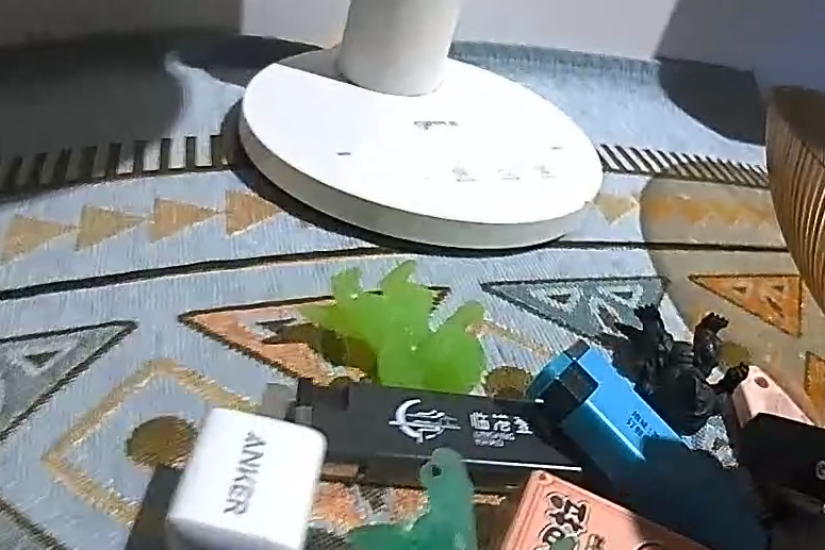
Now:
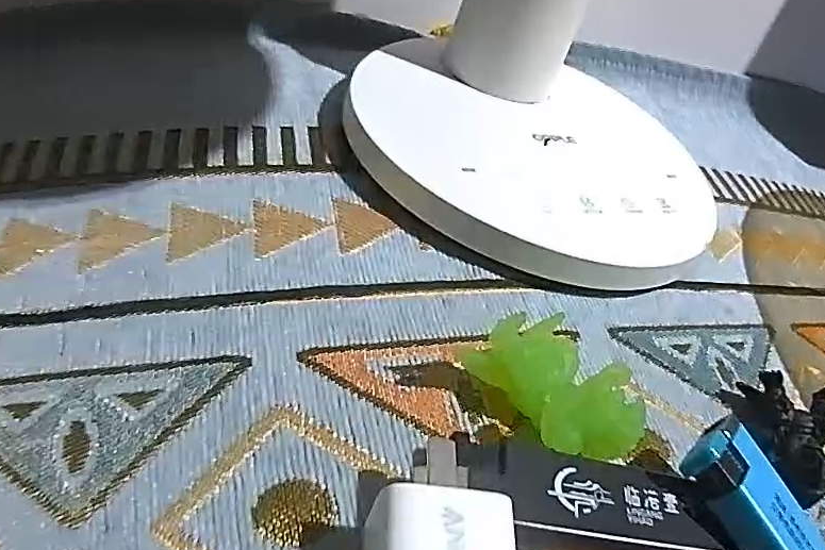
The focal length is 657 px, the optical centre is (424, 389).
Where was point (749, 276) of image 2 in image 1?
[645, 235]
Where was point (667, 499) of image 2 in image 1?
[518, 422]
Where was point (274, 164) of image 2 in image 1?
[175, 167]
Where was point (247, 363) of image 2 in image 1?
[134, 326]
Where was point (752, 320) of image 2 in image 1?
[643, 272]
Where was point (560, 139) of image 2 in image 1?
[442, 123]
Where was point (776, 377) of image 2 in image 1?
[653, 314]
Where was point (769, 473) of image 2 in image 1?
[626, 393]
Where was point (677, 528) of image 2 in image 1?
[527, 448]
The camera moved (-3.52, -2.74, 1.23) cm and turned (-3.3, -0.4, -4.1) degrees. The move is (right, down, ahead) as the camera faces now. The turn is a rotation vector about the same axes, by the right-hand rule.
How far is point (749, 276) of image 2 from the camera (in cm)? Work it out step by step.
Match in image 1: (645, 235)
Lens distortion: too large to triangulate
Depth by eye ≈ 25.2 cm
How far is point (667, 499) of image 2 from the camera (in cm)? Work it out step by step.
Match in image 1: (518, 422)
Lens distortion: too large to triangulate
Depth by eye ≈ 15.4 cm
